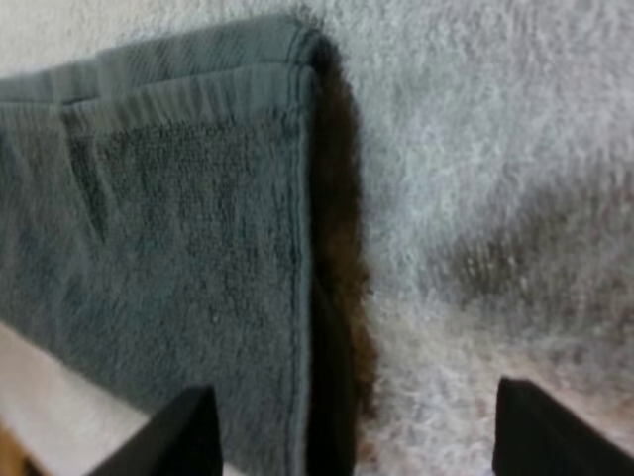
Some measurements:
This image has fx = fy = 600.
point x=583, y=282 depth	5 in
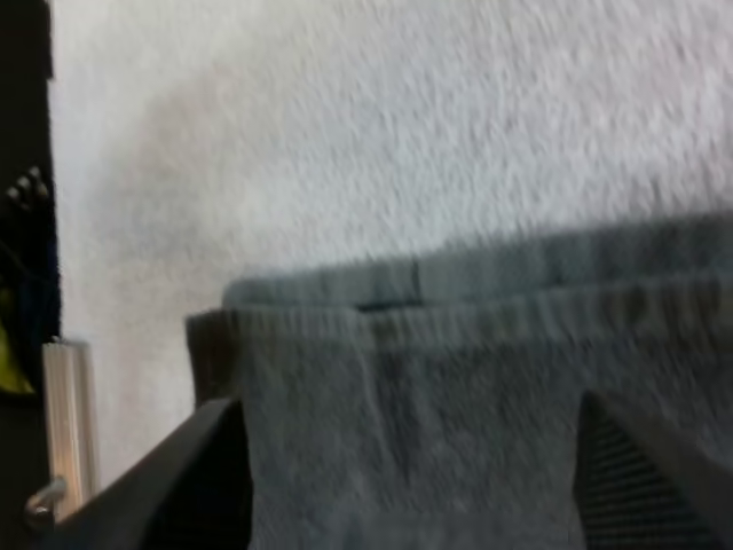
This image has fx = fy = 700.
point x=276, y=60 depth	12 in
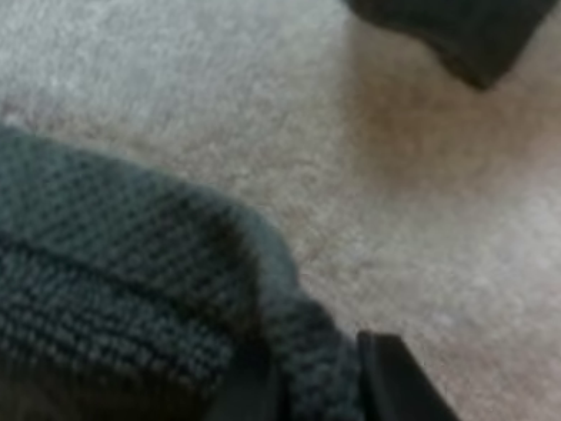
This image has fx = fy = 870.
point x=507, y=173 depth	10 in
